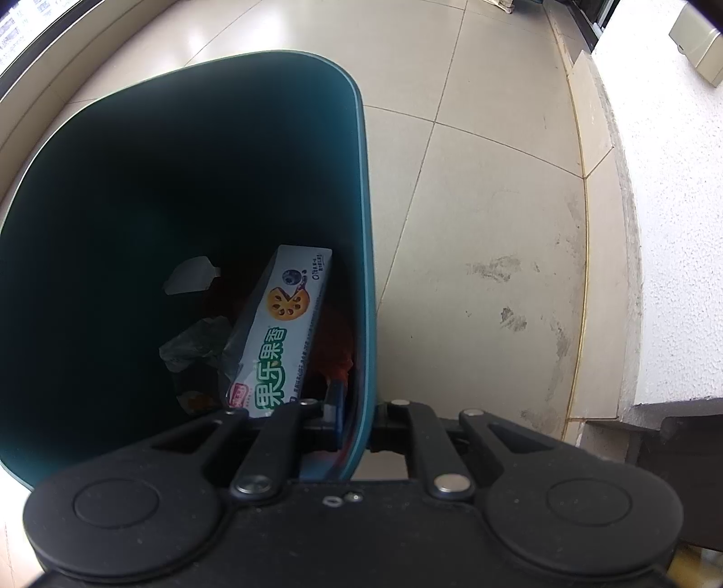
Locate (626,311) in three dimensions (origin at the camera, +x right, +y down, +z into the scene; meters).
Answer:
(0.289, -0.005, 0.289)

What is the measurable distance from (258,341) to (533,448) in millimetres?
241

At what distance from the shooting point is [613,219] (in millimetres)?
345

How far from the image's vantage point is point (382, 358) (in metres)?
0.381

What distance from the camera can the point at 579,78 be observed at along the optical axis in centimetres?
45.8

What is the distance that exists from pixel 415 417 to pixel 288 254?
25.4cm

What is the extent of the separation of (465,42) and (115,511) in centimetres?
86.3

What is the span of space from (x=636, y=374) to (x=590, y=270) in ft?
0.600

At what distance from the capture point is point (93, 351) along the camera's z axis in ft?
0.647

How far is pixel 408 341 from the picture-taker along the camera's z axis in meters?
0.385

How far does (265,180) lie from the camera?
0.224 meters

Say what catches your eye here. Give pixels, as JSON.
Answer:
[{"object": "bin", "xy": [362, 190]}]

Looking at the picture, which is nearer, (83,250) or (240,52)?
(83,250)

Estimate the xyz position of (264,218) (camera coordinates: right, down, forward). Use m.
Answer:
(-0.085, -0.083, 0.275)

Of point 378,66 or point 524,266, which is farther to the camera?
point 378,66

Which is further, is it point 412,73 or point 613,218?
point 412,73

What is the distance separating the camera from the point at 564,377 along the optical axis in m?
0.371

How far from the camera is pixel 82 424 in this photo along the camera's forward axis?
0.568 feet
